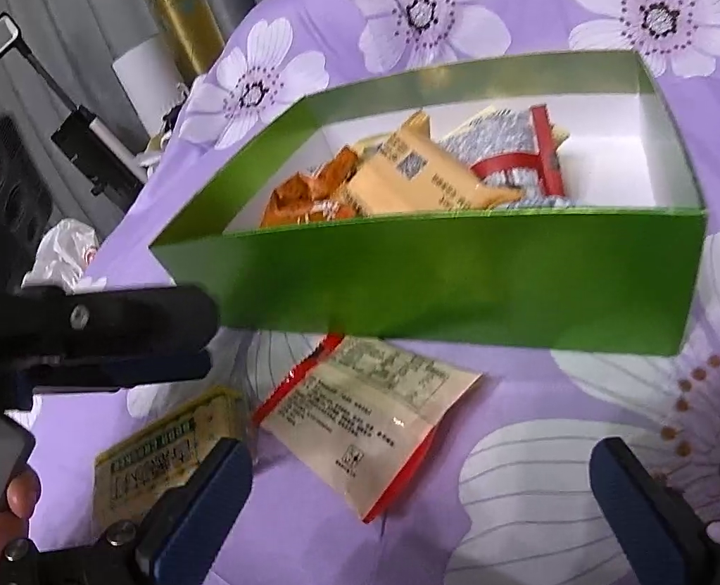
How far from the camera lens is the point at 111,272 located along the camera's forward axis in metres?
0.416

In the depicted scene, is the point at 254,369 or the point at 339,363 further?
the point at 254,369

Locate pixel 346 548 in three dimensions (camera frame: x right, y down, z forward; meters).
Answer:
(-0.008, 0.092, 0.136)

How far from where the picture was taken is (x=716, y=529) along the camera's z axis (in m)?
0.051

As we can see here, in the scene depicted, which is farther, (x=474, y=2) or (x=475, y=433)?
(x=474, y=2)

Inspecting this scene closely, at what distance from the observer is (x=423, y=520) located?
0.134m

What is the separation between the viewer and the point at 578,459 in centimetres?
12.7

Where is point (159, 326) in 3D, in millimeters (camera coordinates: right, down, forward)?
(-53, 8, 104)

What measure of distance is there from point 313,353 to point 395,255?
0.269ft

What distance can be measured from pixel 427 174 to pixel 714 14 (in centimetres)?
44.3

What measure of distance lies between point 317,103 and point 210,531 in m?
0.338

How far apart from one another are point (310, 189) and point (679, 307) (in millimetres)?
199

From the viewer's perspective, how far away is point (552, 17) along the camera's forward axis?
1.322ft

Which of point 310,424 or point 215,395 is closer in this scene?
point 310,424

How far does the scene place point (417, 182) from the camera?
0.205 metres

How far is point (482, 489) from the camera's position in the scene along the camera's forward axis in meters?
0.134

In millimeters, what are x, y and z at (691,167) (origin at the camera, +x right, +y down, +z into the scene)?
(107, -44, 107)

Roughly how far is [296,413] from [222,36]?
1138 mm

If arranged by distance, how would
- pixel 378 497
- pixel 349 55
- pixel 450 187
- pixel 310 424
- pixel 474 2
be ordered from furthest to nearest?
pixel 349 55 > pixel 474 2 > pixel 450 187 > pixel 310 424 > pixel 378 497

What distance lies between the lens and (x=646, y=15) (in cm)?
33.8

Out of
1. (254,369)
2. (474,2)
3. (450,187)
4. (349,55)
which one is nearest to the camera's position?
(450,187)

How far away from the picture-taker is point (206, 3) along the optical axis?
93.3cm

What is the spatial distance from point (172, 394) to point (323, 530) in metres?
0.141
